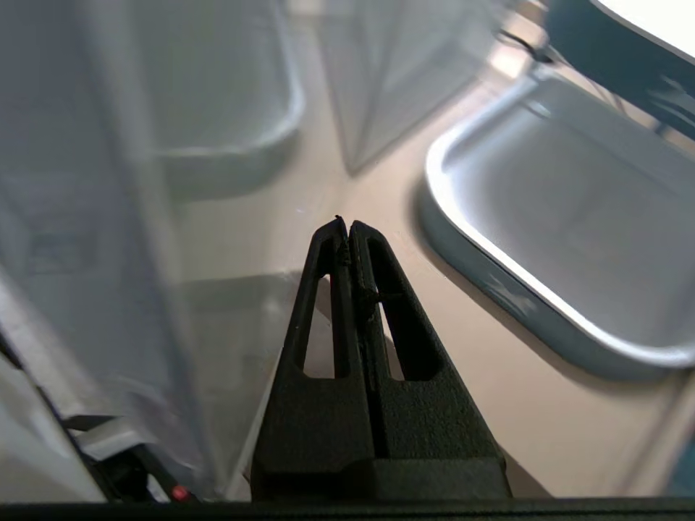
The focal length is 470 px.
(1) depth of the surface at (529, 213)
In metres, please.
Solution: ~0.626 metres
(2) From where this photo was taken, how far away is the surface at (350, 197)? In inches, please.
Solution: ~23.2 inches
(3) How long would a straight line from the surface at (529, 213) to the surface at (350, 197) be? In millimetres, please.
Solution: ~232 millimetres
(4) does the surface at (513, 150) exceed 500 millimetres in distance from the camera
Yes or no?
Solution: Yes
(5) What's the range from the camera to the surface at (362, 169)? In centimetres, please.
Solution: ~61.2 centimetres
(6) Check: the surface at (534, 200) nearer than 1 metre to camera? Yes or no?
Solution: Yes
